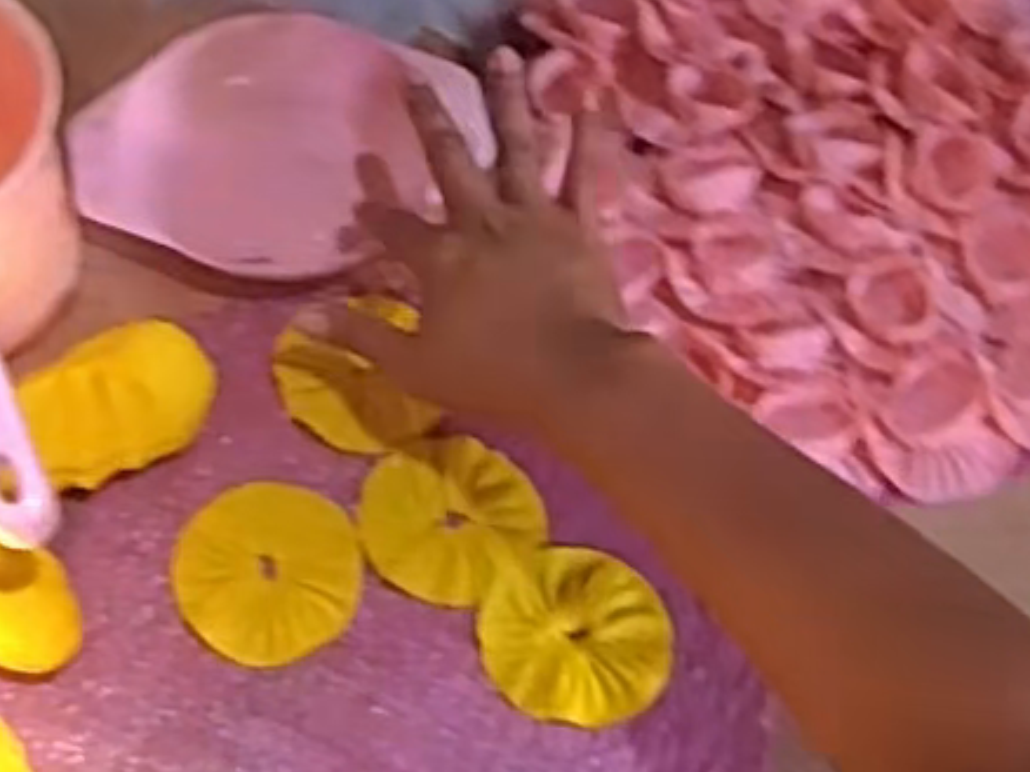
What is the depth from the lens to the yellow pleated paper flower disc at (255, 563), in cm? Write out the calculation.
Edges: (170, 574), (364, 574)
Real size across the line of sight ≈ 8.2 cm
Size in pixels = 364 - 170 = 194 px
Focal length ≈ 1450 px
Distance from the camera = focal length · real size / size in pixels = 1450 · 8.2 / 194 = 61.3 cm
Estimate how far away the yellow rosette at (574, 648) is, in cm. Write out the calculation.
Edges: (475, 636), (674, 636)
Real size across the line of sight ≈ 8.3 cm
Size in pixels = 674 - 475 = 199 px
Distance from the camera = focal length · real size / size in pixels = 1450 · 8.3 / 199 = 60.5 cm
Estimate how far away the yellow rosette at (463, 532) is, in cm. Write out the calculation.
Edges: (356, 521), (548, 521)
Real size across the line of sight ≈ 8.3 cm
Size in pixels = 548 - 356 = 192 px
Distance from the camera = focal length · real size / size in pixels = 1450 · 8.3 / 192 = 62.7 cm
